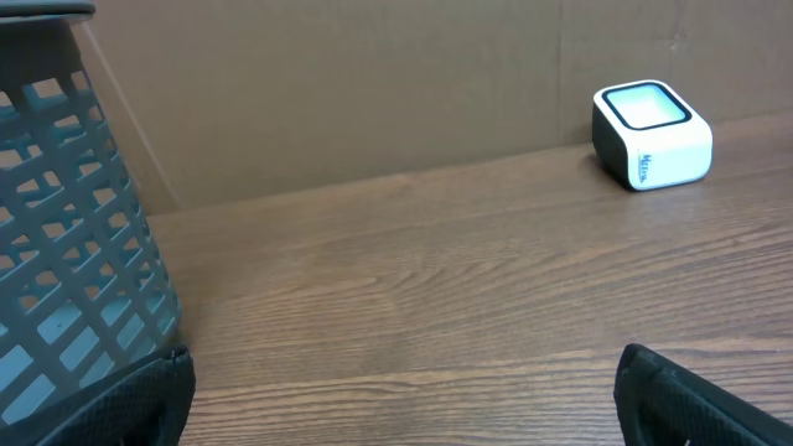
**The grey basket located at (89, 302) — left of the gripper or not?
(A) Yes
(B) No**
(A)

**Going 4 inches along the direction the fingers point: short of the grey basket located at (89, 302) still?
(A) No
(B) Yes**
(B)

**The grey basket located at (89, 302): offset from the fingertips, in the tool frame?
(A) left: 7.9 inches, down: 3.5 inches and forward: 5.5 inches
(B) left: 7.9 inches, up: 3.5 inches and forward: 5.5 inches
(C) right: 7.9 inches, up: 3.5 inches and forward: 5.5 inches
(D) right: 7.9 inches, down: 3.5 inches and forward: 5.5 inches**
(A)

